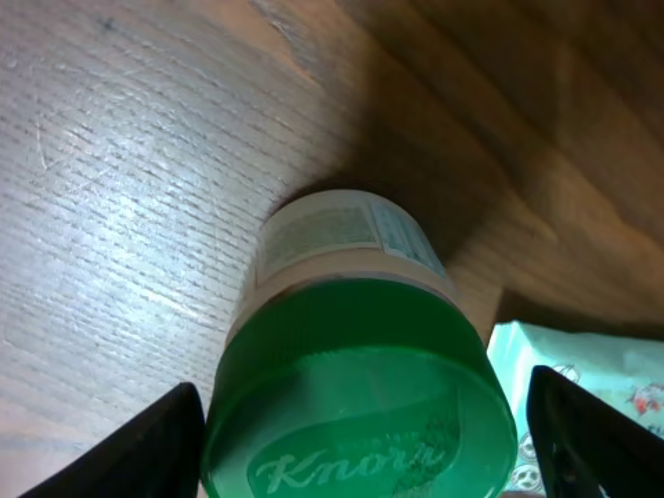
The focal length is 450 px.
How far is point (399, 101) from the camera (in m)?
0.140
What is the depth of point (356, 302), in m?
0.090
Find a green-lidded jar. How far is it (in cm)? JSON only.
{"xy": [361, 412], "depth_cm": 8.4}
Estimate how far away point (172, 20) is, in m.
0.125
